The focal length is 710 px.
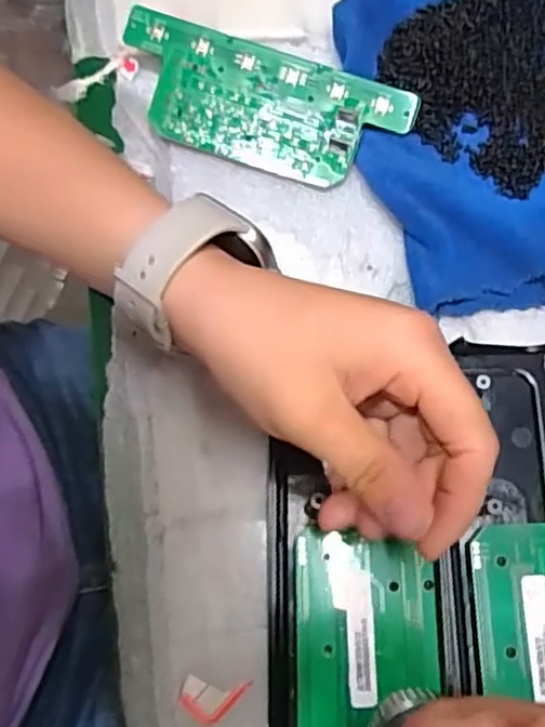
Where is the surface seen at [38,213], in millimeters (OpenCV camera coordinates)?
(-89, -58, 289)

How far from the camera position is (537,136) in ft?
1.075

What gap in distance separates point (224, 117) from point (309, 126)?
40 millimetres

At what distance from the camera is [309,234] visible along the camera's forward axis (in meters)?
0.333

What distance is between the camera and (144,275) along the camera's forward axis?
0.254 metres

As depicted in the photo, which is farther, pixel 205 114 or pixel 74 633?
pixel 74 633

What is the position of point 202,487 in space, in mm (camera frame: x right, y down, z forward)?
(-27, 52, 301)

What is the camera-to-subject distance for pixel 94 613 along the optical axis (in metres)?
0.456

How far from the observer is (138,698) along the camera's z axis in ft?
0.938

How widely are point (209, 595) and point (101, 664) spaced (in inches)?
8.17

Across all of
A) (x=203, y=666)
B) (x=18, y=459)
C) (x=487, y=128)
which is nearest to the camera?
(x=203, y=666)

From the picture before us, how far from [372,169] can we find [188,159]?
0.086 m

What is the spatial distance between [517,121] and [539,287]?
86 mm

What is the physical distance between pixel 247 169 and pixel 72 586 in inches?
10.65

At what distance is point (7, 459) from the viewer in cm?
42.5

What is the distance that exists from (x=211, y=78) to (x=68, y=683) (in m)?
0.358

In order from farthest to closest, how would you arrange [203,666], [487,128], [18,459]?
[18,459]
[487,128]
[203,666]

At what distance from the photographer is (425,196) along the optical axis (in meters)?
0.319

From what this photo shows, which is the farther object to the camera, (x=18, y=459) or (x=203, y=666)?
(x=18, y=459)

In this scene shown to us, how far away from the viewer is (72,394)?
1.682 feet

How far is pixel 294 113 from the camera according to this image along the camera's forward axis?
33.3 centimetres

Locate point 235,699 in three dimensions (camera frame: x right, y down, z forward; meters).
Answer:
(-0.013, 0.130, 0.278)
